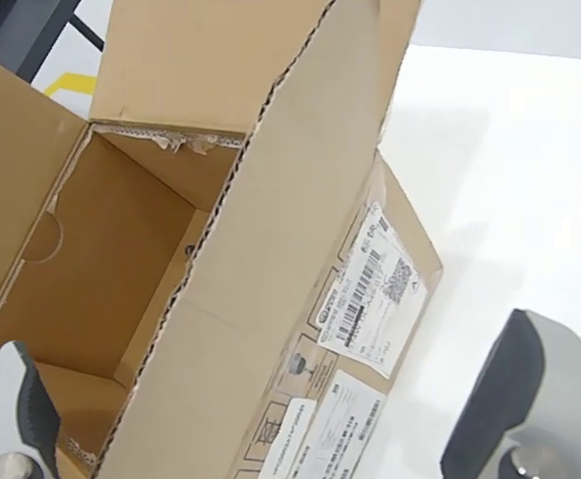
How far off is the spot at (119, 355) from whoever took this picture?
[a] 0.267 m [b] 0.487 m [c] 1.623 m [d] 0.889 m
b
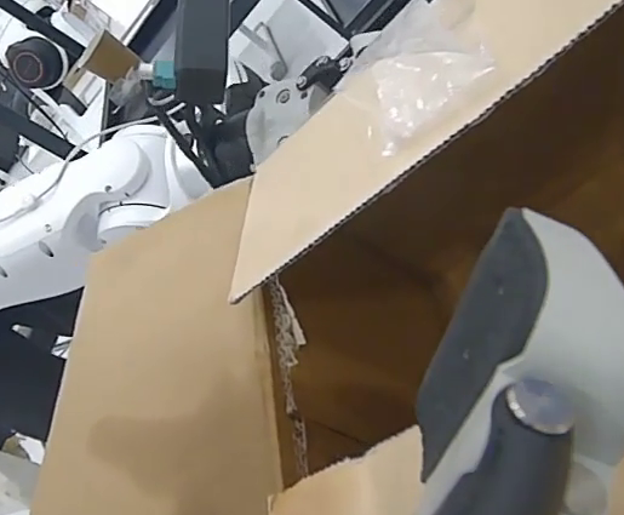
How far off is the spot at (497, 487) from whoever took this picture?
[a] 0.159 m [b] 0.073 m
b
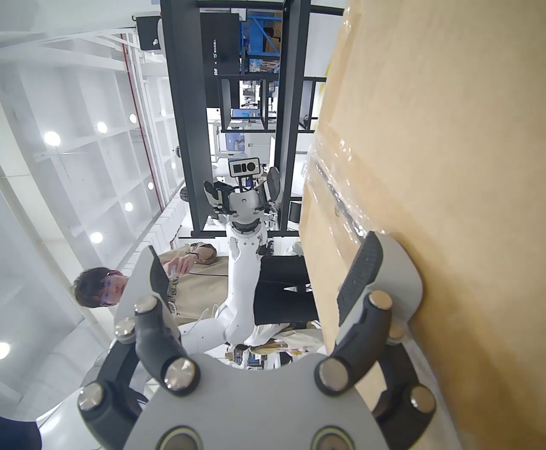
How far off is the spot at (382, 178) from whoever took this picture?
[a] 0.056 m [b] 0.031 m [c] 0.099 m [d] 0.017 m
c
